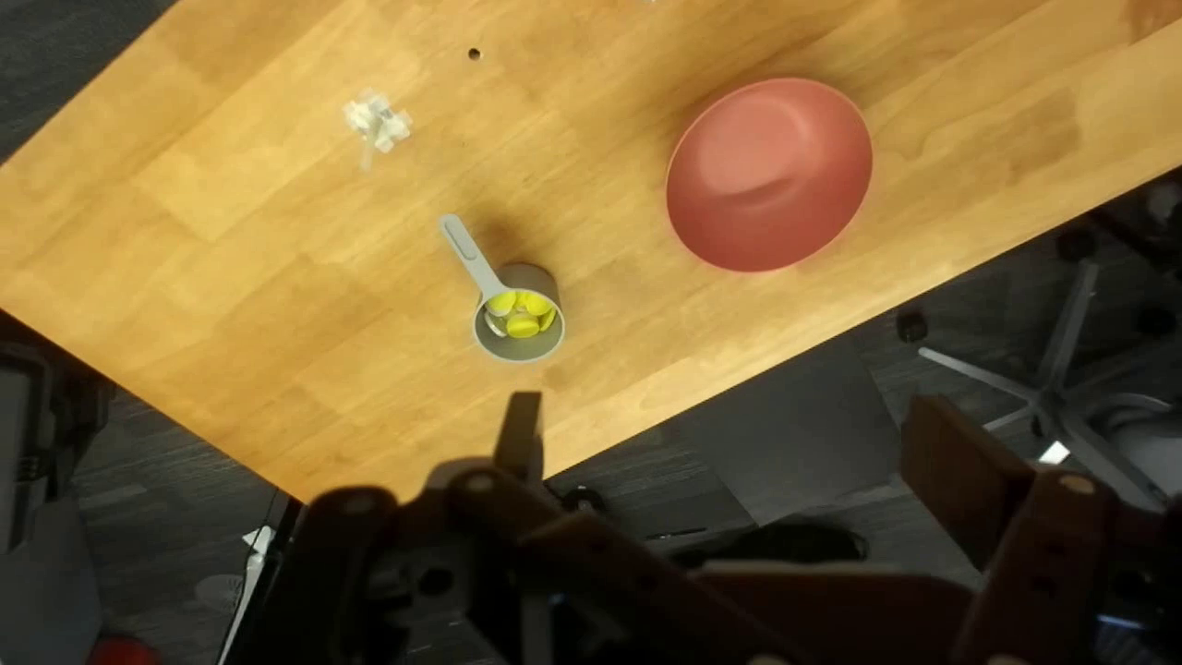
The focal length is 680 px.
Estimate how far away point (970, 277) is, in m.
1.587
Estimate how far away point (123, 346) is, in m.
0.686
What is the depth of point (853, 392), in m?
1.136
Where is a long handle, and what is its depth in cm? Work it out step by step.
Position in the image: (453, 229)
Edge pixels: (442, 216), (496, 294)
Size in the image = √((496 - 442)² + (294 - 216)²) = 95 px
True size ≈ 8.2 cm
Distance = focal length · true size / size in the image = 680 · 8.2 / 95 = 58.7 cm
